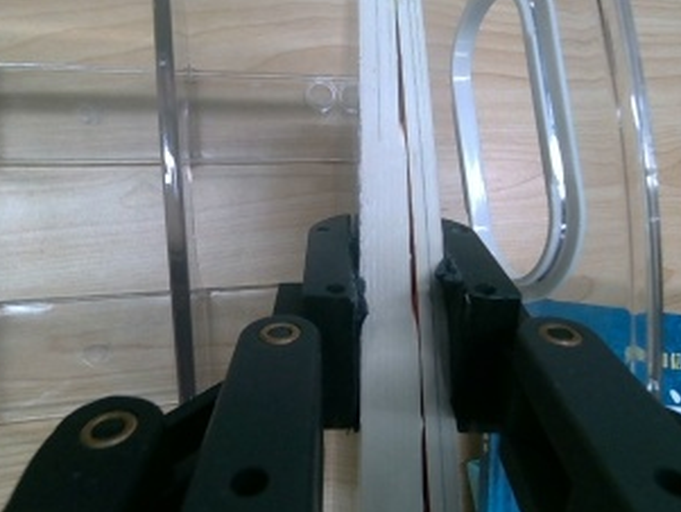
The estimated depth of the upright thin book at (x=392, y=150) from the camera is 4.1 in.
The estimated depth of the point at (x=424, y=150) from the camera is 4.2 in.
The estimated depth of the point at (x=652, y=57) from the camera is 11.3 in.
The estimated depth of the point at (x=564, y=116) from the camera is 3.9 in.
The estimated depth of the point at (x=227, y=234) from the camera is 8.5 in.
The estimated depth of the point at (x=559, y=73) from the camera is 4.0 in.
